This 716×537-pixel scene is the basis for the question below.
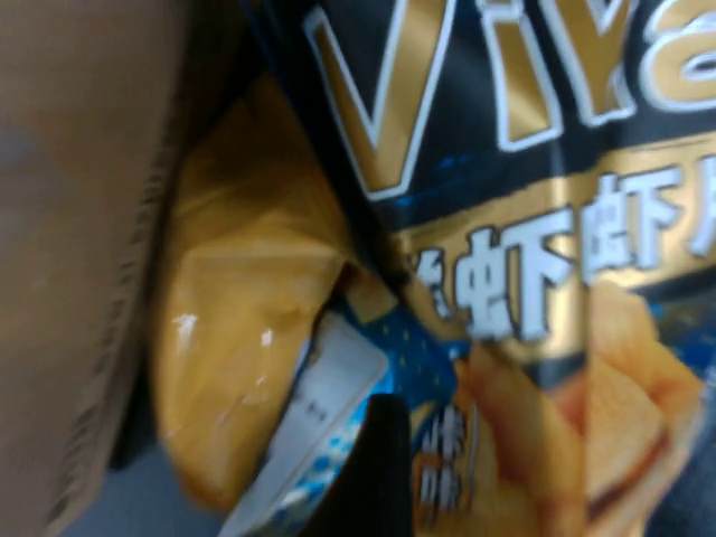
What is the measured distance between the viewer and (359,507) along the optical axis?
0.08 meters

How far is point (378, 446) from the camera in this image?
0.300 ft

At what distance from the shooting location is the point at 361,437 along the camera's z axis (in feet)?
0.32

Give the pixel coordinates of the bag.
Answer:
[536, 224]
